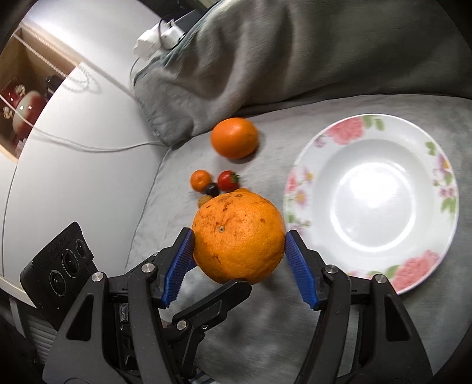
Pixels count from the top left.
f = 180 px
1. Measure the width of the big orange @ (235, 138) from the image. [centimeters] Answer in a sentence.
The estimated width of the big orange @ (235, 138) is 6.9 centimeters.
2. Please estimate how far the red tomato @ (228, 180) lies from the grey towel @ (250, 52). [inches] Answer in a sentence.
The grey towel @ (250, 52) lies at a distance from the red tomato @ (228, 180) of about 7.3 inches.
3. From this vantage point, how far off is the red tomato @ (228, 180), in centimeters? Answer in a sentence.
The estimated depth of the red tomato @ (228, 180) from the camera is 25.5 centimeters.
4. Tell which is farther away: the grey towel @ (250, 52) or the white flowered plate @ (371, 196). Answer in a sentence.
Comparing the grey towel @ (250, 52) with the white flowered plate @ (371, 196), the object at greater depth is the grey towel.
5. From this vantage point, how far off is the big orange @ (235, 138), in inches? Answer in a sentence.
Along the camera's viewing axis, the big orange @ (235, 138) is 9.7 inches out.
